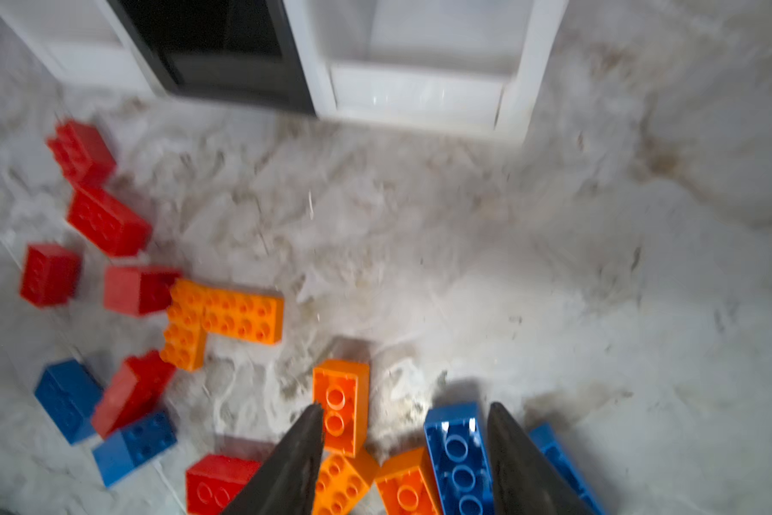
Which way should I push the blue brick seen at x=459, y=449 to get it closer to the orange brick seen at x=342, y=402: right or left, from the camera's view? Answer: left
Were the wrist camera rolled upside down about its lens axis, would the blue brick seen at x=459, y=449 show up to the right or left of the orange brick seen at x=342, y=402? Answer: left
